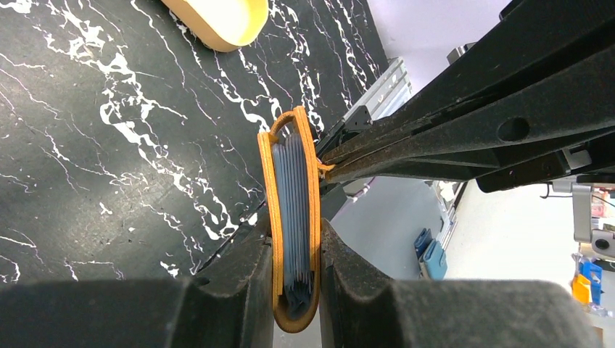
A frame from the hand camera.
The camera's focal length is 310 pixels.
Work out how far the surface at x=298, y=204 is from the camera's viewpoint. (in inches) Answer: 4.3 inches
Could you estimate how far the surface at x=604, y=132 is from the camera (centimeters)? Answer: 9.8 centimeters
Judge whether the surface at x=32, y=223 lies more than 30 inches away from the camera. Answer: no
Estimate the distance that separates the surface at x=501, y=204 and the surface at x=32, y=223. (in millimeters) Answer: 3212 millimeters
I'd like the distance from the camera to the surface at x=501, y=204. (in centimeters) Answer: 276.8 centimeters
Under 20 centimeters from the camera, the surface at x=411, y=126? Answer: yes
